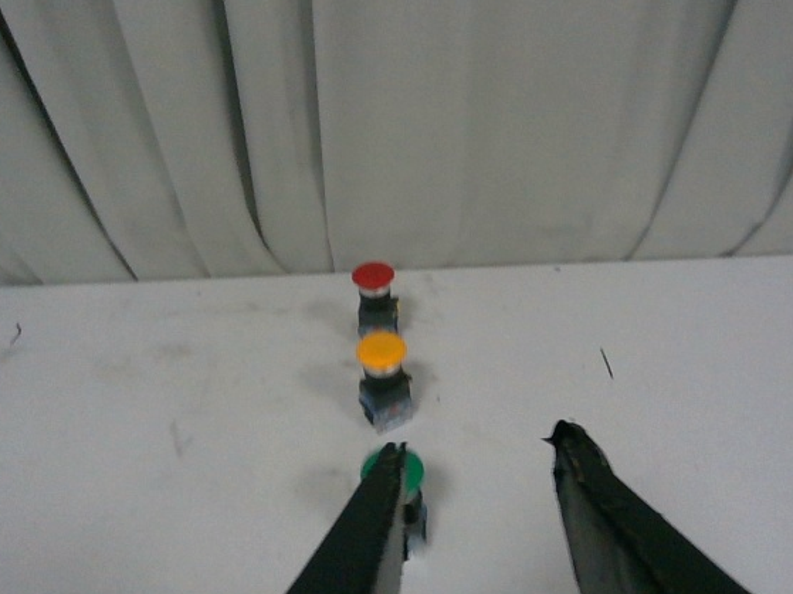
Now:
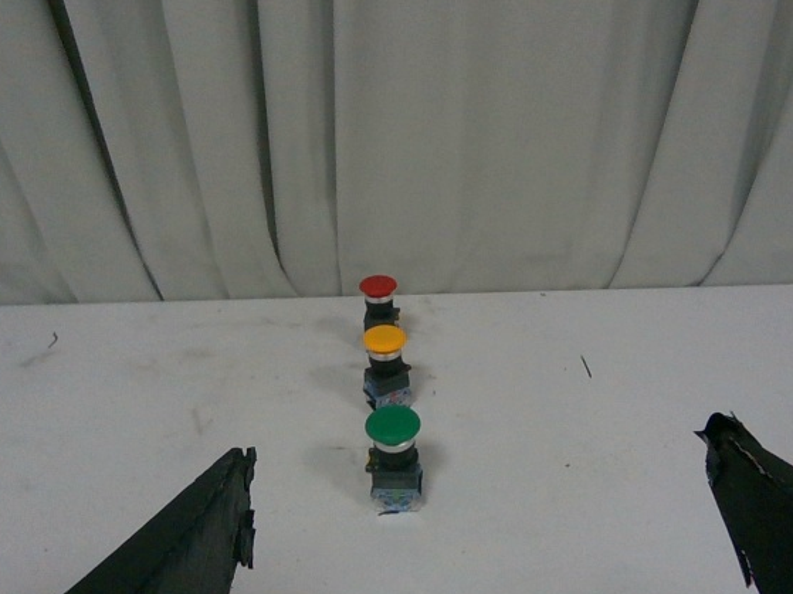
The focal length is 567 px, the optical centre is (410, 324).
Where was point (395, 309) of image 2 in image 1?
[392, 300]
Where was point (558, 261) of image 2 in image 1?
[575, 233]
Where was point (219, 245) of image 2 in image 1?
[192, 224]
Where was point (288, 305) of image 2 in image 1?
[275, 285]
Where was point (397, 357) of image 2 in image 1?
[397, 371]
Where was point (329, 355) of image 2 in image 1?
[321, 350]
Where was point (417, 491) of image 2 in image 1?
[422, 536]
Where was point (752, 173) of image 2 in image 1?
out of view
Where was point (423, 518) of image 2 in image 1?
[428, 565]
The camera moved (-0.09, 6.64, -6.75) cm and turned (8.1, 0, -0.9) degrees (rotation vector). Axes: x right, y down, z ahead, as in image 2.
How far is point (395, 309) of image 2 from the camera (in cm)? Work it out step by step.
Match in image 1: (392, 300)
Lens distortion: small
Corrected for the turn = (392, 300) rotated by (-8.1, 0, 0.9) degrees = (392, 380)
Disparity in y = 380 - 309 = 71 px
Pixels from centre = 380 - 324 = 56 px
Depth = (focal length * move down - pixels from centre * move ahead) / disparity = (567 * 6.64 - 56 * (-6.75)) / 71 = (3764.88 - (-378)) / 71 = 4142.88 / 71 = 58.4 cm
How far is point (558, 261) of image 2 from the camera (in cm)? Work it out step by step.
Match in image 1: (575, 233)
Lens distortion: small
Corrected for the turn = (575, 233) rotated by (-8.1, 0, 0.9) degrees = (574, 316)
Disparity in y = 316 - 261 = 55 px
Pixels from centre = 316 - 324 = -8 px
Depth = (focal length * move down - pixels from centre * move ahead) / disparity = (567 * 6.64 - (-8) * (-6.75)) / 55 = (3764.88 - 54) / 55 = 3710.88 / 55 = 67.5 cm
